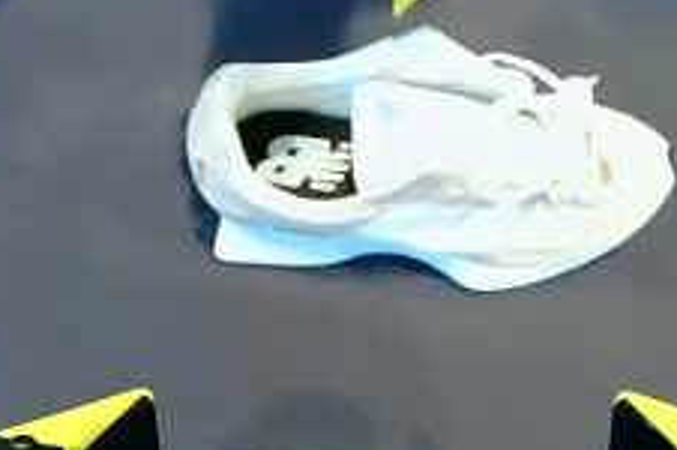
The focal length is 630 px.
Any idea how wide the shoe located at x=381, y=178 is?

roughly 4.6 inches

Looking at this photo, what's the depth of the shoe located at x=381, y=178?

roughly 12.3 inches

